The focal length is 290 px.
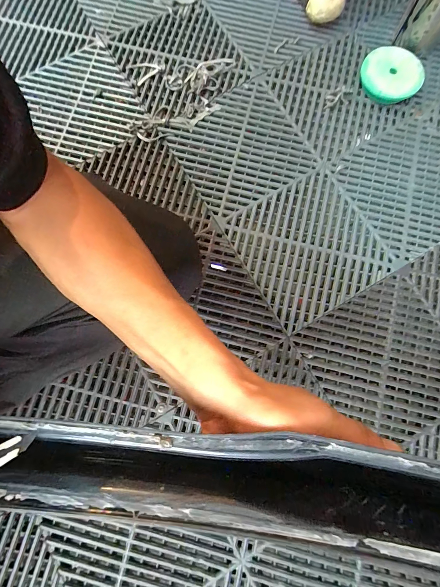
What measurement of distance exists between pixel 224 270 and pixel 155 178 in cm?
19.4

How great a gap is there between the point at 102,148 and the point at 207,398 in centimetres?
44.3

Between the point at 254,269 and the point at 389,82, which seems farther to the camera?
the point at 389,82

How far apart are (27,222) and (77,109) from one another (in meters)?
0.368

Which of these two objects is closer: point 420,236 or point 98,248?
point 98,248

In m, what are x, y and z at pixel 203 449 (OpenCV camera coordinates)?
(-0.009, 0.092, 0.170)

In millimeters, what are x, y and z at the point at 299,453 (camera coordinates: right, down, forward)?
(45, 91, 164)

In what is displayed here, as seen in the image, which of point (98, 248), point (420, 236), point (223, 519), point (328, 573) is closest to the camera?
point (223, 519)

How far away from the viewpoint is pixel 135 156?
0.473 metres

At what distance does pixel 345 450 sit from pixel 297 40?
644 mm

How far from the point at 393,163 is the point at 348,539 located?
51.4 cm

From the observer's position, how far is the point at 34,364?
1.106 feet

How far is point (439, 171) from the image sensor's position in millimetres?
466

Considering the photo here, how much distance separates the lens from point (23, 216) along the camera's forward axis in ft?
0.745

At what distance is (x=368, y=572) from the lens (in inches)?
13.96

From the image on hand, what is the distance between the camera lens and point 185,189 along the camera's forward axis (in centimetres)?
46.0

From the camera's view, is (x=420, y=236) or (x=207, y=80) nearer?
(x=420, y=236)

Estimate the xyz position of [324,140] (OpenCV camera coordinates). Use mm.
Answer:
(175, -256, 486)

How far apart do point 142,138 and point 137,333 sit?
38.5 centimetres

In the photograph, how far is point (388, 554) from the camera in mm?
141

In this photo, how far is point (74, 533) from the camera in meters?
0.364

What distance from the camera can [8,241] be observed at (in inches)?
10.71

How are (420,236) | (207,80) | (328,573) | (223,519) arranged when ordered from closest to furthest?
(223,519) → (328,573) → (420,236) → (207,80)
